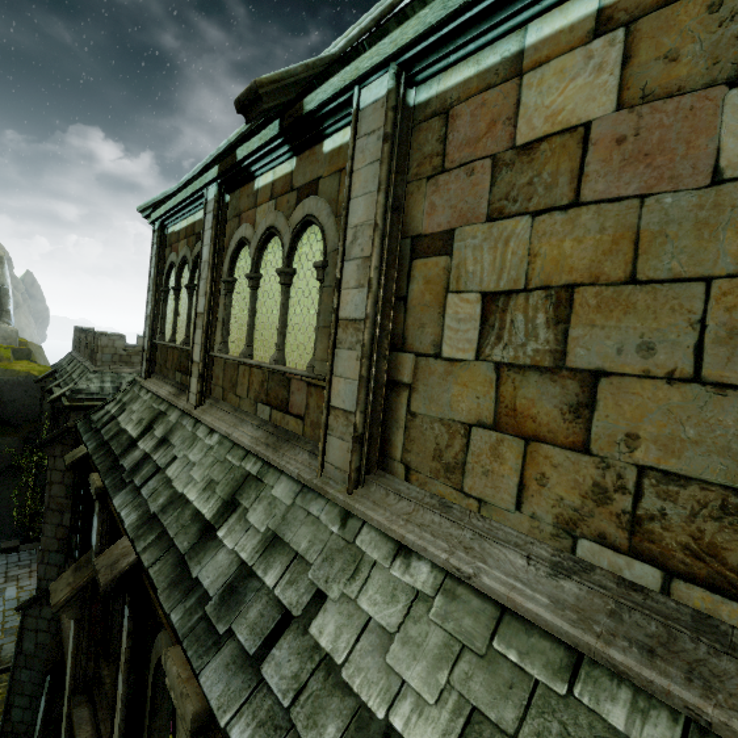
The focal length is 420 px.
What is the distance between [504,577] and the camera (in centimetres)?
267

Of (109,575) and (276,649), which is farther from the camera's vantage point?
(109,575)

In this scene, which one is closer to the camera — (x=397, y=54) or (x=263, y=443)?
(x=397, y=54)

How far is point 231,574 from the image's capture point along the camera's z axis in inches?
157

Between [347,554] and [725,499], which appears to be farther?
[347,554]

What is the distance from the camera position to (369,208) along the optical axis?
385 centimetres

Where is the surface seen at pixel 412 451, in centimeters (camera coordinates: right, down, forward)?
(36, 68, 353)

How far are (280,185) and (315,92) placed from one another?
1349mm

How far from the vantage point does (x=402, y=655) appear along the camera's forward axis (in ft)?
8.86

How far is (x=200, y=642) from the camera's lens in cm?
357

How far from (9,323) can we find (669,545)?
180 ft

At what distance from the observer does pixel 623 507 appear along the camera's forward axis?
7.68 feet

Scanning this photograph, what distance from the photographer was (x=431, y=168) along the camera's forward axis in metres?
3.50

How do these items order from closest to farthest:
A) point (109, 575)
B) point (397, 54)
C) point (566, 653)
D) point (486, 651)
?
point (566, 653) < point (486, 651) < point (397, 54) < point (109, 575)

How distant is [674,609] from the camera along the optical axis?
7.04ft

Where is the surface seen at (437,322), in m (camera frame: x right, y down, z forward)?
(0.55, -0.38, 3.38)

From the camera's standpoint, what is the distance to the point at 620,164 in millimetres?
2400

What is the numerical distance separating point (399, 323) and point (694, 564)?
246cm

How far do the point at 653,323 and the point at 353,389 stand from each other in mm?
2373

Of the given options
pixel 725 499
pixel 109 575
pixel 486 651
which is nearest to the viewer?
pixel 725 499

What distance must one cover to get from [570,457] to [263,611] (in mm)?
2712

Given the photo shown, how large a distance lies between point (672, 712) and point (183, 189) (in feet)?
31.1

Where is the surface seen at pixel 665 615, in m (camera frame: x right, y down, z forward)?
(1.46, 1.21, 2.16)
